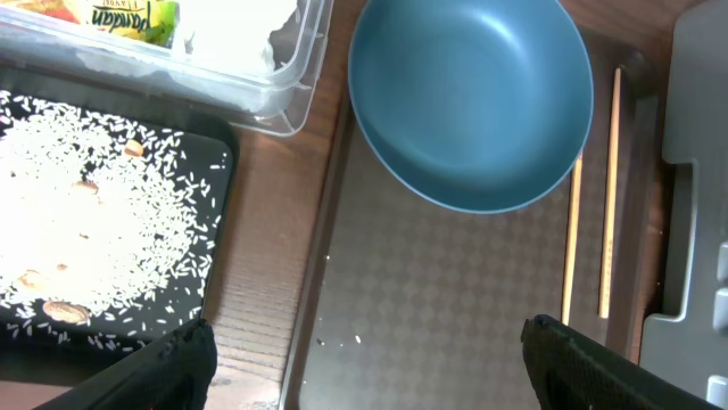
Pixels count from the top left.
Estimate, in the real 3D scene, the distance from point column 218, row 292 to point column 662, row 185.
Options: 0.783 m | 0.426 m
0.426 m
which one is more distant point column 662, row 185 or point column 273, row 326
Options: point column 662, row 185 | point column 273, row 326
point column 662, row 185
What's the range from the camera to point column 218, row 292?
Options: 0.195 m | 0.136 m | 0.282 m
0.282 m
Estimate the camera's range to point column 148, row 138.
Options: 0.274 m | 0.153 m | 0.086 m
0.274 m
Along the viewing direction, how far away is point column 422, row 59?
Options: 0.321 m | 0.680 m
0.321 m
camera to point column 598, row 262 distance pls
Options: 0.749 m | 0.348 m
0.348 m
